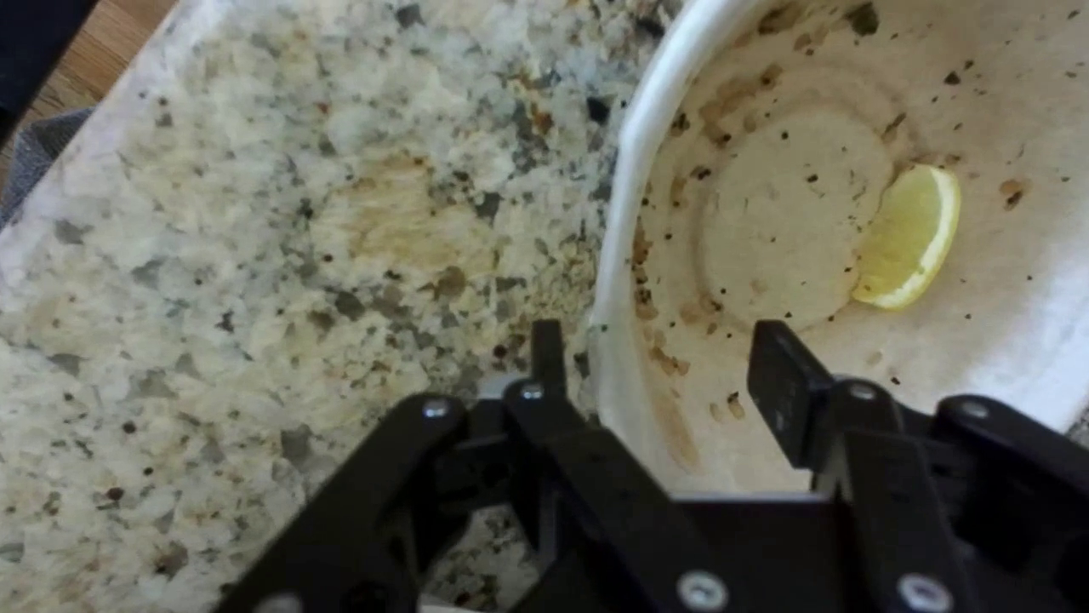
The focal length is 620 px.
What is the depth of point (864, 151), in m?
0.225
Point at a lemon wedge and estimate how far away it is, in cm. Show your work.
Pixel: (910, 238)
Endpoints: (879, 308), (939, 168)
Size in the image = sqrt((939 - 879)^2 + (308 - 168)^2) = 152 px
True size ≈ 5.3 cm
Distance from the camera = focal length * true size / size in the image = 620 * 5.3 / 152 = 21.6 cm
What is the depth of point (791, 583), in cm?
8.0
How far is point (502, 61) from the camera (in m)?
0.180
